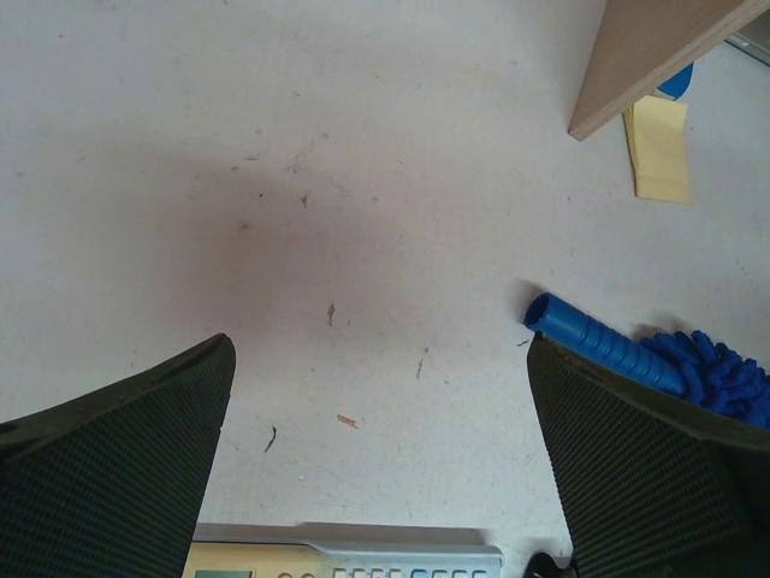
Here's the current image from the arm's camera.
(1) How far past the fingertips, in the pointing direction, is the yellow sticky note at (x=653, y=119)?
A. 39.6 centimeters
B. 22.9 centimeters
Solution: B.
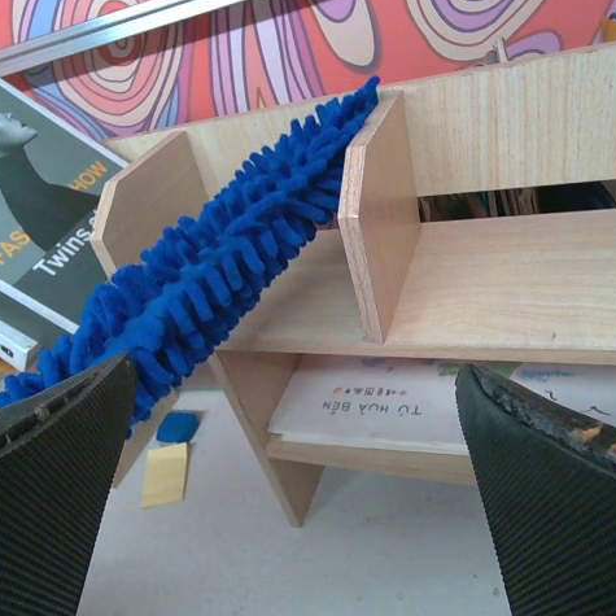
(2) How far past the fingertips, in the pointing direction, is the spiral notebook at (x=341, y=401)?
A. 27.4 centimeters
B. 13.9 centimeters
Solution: B.
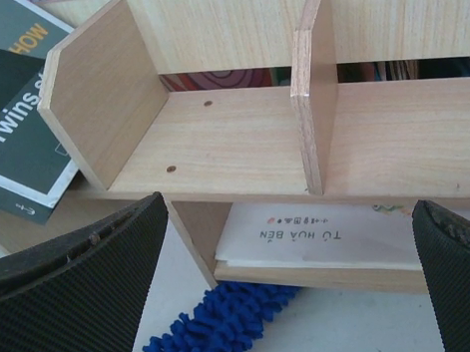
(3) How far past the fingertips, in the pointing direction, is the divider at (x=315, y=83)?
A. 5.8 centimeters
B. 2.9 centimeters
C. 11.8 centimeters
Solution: C.
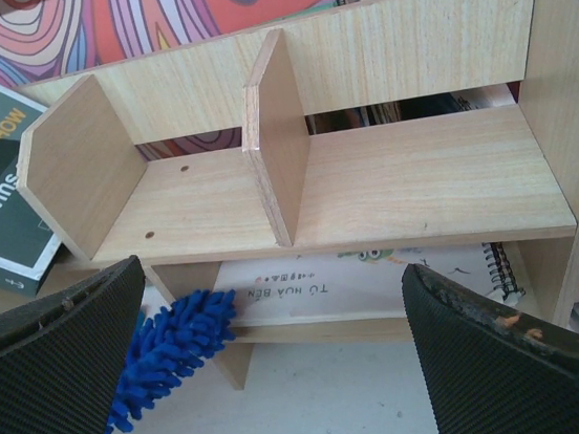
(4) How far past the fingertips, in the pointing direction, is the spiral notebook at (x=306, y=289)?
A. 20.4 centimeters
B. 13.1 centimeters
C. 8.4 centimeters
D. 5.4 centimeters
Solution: B.
